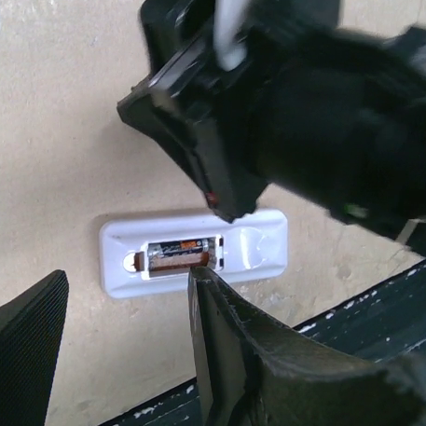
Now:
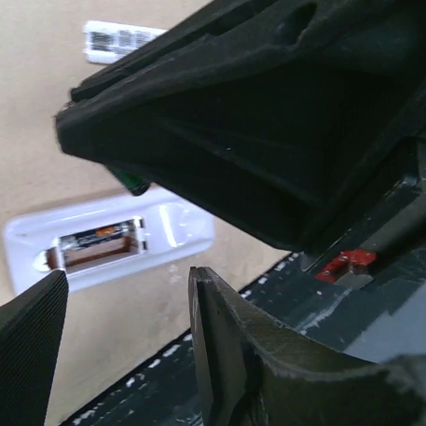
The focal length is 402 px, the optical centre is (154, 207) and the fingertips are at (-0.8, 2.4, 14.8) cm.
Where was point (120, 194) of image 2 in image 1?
[206, 213]
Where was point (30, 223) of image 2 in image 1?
[124, 227]
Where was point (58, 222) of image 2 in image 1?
[148, 230]
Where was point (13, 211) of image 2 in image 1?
[111, 215]
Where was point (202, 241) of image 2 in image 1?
[275, 267]
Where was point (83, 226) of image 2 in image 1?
[169, 237]
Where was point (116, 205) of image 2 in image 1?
[201, 222]
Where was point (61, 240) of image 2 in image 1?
[149, 246]
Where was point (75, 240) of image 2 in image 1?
[161, 249]
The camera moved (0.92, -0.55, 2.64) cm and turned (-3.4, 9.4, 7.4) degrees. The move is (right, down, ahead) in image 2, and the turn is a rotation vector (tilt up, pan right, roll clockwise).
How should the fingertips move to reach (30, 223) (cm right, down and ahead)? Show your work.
Match in image 1: (124, 227)
Lens distortion: small
Corrected for the turn = (124, 227) rotated by (3.4, -9.4, -7.4) degrees = (58, 211)
Shift in x = 58 - 30 = 28 px
Pixels from centre = 58 - 154 = -96 px
Depth = (focal length * move right - pixels from centre * move ahead) / shift = (402 * 0.92 - (-96) * 2.64) / 28 = (369.84 - (-253.44)) / 28 = 623.28 / 28 = 22.3 cm
Right of the camera = (x - centre x) * depth / focal length = (30 - 154) * 22.3 / 402 = -6.9 cm
Down from the camera = (y - centre y) * depth / focal length = (223 - 207) * 22.3 / 402 = 0.9 cm
Offset = (right, down, depth) - fingertips = (-6.9, 0.9, 22.3) - (-0.8, 2.4, 14.8) = (-6.1, -1.5, 7.5) cm
Between the fingers? no
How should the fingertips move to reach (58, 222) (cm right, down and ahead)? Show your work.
Match in image 1: (148, 230)
Lens distortion: small
Corrected for the turn = (148, 230) rotated by (3.4, -9.4, -7.4) degrees = (83, 211)
Shift in x = 83 - 58 = 25 px
Pixels from centre = 83 - 154 = -71 px
Depth = (focal length * move right - pixels from centre * move ahead) / shift = (402 * 0.92 - (-71) * 2.64) / 25 = (369.84 - (-187.44)) / 25 = 557.28 / 25 = 22.3 cm
Right of the camera = (x - centre x) * depth / focal length = (58 - 154) * 22.3 / 402 = -5.3 cm
Down from the camera = (y - centre y) * depth / focal length = (222 - 207) * 22.3 / 402 = 0.8 cm
Offset = (right, down, depth) - fingertips = (-5.3, 0.8, 22.3) - (-0.8, 2.4, 14.8) = (-4.5, -1.6, 7.5) cm
Between the fingers? no
